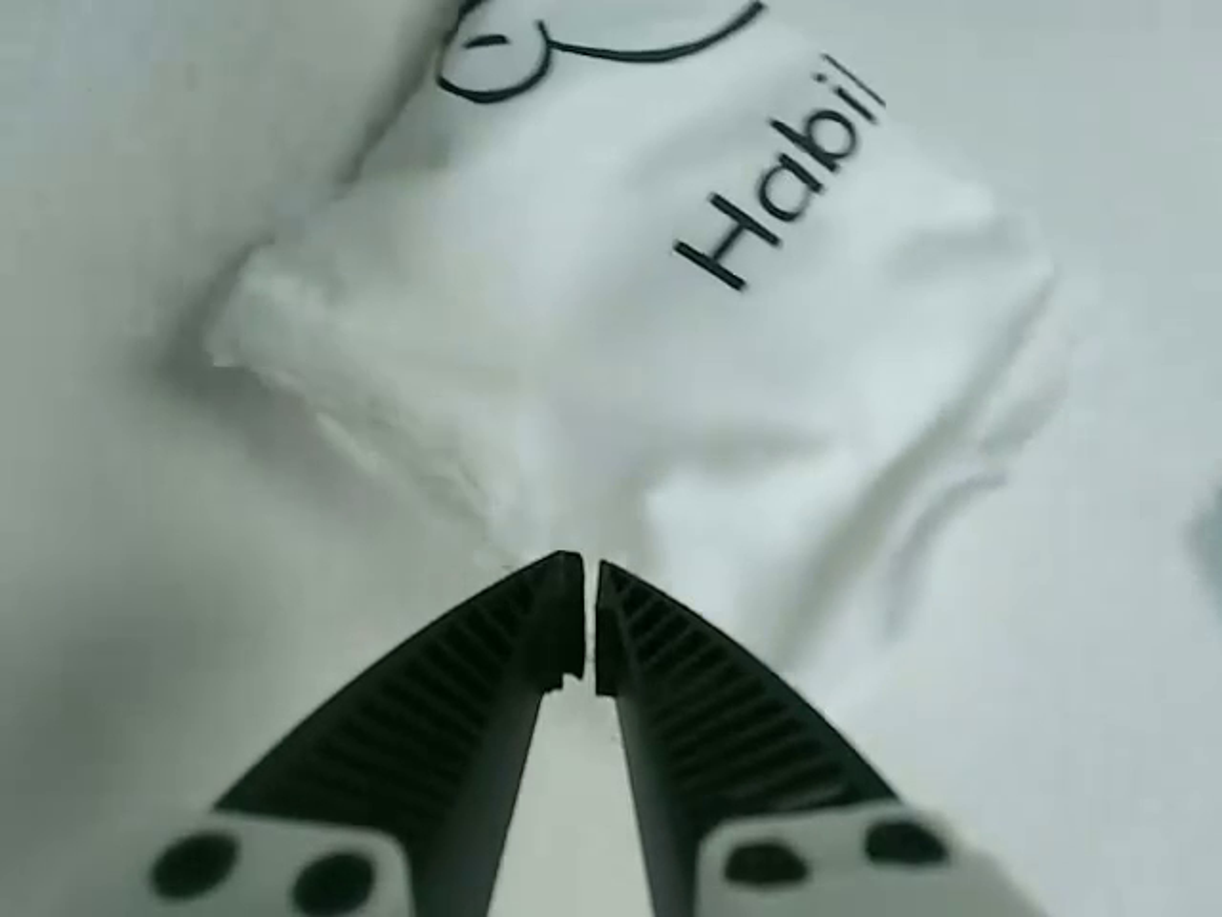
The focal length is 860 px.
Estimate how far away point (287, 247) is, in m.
0.200
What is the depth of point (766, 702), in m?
0.099
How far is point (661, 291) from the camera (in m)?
0.215
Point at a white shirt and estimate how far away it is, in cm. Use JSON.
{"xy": [726, 383], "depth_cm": 21.6}
